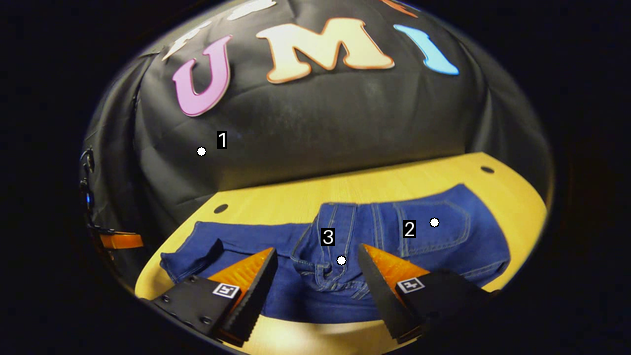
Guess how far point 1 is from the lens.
Approx. 49.1 cm.
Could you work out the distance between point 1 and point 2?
Approx. 71.7 cm.
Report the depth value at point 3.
Approx. 18.2 cm.
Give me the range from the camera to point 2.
Approx. 18.4 cm.
